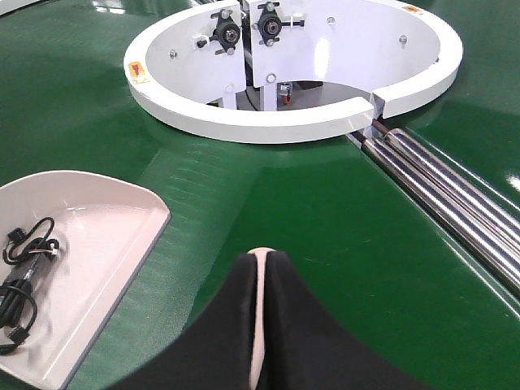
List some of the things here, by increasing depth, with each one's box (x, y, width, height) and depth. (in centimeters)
- black cable: [0, 286, 38, 69]; 36.3 cm
- black cable: [2, 217, 52, 48]; 43.9 cm
- metal rail: [356, 122, 164, 176]; 52.5 cm
- white ring frame: [124, 0, 339, 144]; 60.5 cm

